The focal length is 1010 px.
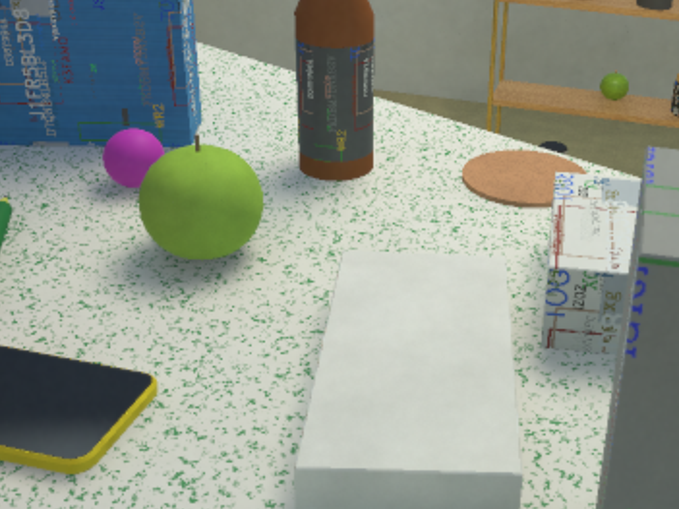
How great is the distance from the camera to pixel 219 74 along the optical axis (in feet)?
3.025

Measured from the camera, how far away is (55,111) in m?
0.764

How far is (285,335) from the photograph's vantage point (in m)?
0.551

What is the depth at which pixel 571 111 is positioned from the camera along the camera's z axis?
2356 mm

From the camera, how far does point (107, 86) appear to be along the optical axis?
0.754m

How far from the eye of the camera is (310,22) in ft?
2.205
